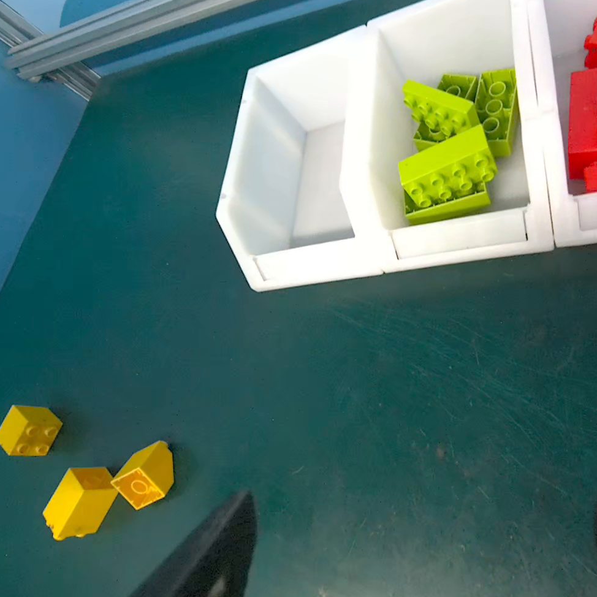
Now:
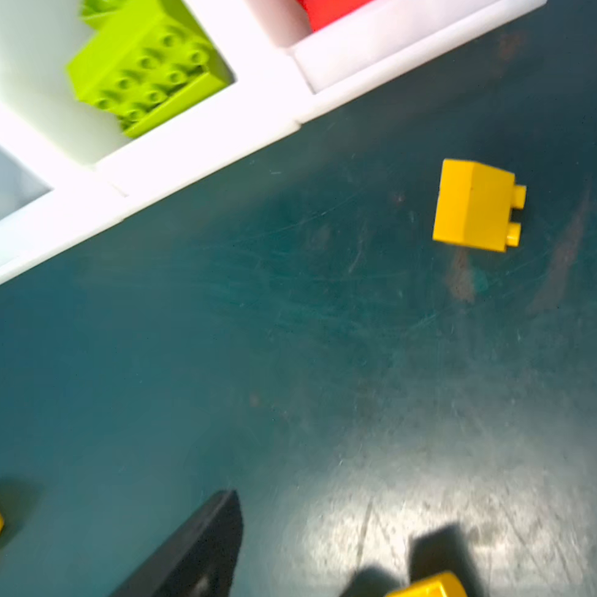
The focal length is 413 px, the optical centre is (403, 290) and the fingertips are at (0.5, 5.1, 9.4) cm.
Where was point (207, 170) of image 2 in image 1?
[467, 258]
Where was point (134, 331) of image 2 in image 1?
[350, 360]
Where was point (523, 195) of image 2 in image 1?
out of view
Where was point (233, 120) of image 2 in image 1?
[512, 230]
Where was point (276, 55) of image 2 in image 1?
[566, 198]
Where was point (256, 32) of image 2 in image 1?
[560, 181]
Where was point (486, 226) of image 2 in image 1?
out of view
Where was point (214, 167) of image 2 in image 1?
[474, 257]
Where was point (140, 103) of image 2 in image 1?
[432, 196]
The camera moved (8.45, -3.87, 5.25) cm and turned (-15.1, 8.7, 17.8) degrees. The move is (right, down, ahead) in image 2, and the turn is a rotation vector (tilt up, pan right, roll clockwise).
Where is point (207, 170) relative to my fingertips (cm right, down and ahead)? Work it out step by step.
In image 1: (467, 258)
Lens distortion: small
Corrected for the turn = (467, 258) rotated by (15.1, -8.7, -17.8) degrees = (375, 136)
Parallax in x = 375 - 207 = 168 px
Pixels from centre = 375 - 403 = -28 px
Depth = (focal length * move right - pixels from centre * move ahead) / parallax = (413 * 8.45 - (-28) * 5.25) / 168 = (3489.85 - (-147)) / 168 = 3636.85 / 168 = 21.6 cm
Right of the camera ≈ -10.4 cm
Down from the camera ≈ -5.9 cm
Offset = (right, down, depth) - fingertips = (-10.4, -5.9, 21.6) - (0.5, 5.1, 9.4) = (-10.9, -11.0, 12.2) cm
Would the fingertips close on that exact spot? no
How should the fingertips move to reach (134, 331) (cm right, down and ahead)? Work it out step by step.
In image 1: (350, 360)
Lens distortion: small
Corrected for the turn = (350, 360) rotated by (15.1, -8.7, -17.8) degrees = (294, 275)
Parallax in x = 294 - 134 = 160 px
Pixels from centre = 294 - 403 = -109 px
Depth = (focal length * move right - pixels from centre * move ahead) / parallax = (413 * 8.45 - (-109) * 5.25) / 160 = (3489.85 - (-572.25)) / 160 = 4062.1 / 160 = 25.4 cm
Right of the camera = (x - centre x) * depth / focal length = (134 - 403) * 25.4 / 413 = -16.5 cm
Down from the camera = (y - centre y) * depth / focal length = (331 - 290) * 25.4 / 413 = 2.5 cm
Offset = (right, down, depth) - fingertips = (-16.5, 2.5, 25.4) - (0.5, 5.1, 9.4) = (-17.0, -2.6, 16.0) cm
Would the fingertips close on that exact spot? no
